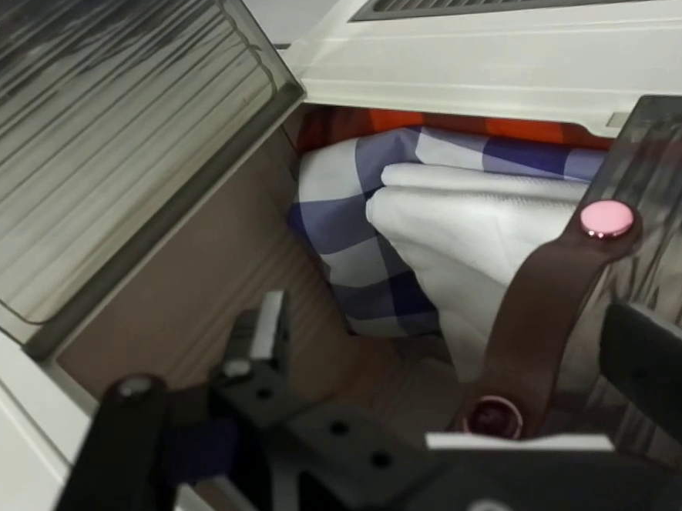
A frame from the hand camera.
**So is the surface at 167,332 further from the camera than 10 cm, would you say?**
Yes

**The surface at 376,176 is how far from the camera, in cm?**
Its depth is about 34.5 cm.

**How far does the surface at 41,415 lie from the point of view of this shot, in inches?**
8.6 in from the camera.

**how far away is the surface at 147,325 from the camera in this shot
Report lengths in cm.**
It's roughly 34.6 cm from the lens.

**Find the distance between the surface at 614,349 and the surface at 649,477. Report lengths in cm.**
Around 6.8 cm.

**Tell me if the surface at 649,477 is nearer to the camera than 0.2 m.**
Yes

